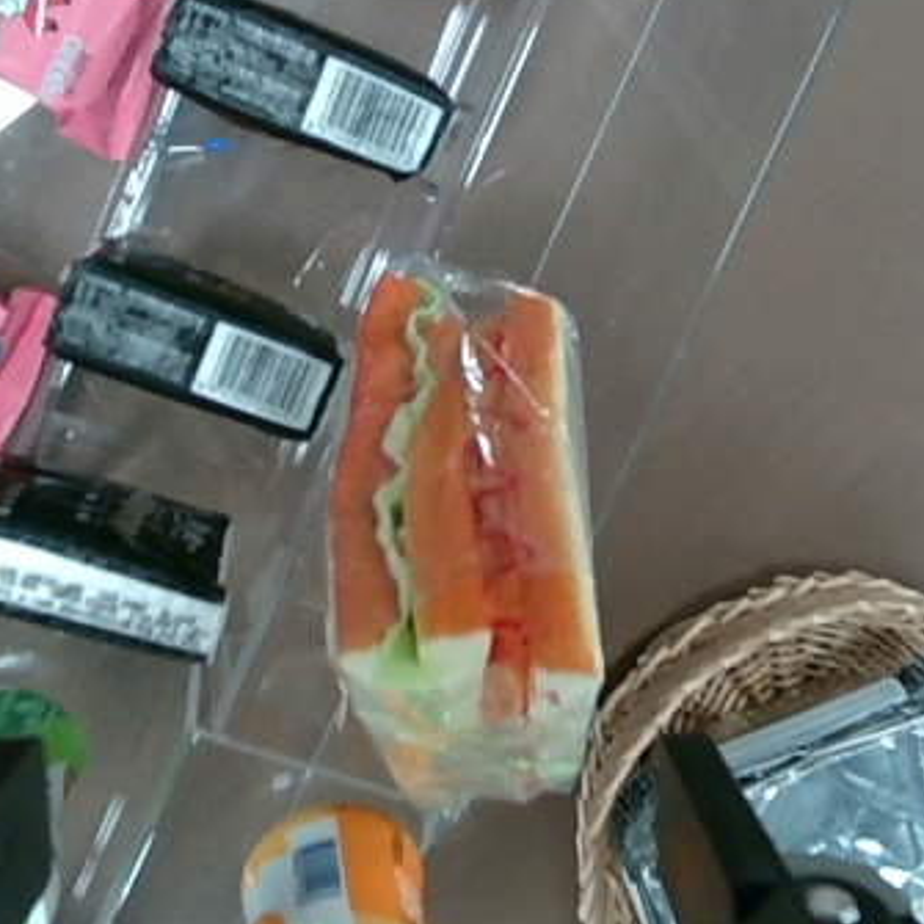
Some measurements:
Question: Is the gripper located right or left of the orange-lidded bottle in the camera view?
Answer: right

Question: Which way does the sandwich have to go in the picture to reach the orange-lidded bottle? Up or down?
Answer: down

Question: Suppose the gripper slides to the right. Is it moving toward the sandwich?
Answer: yes

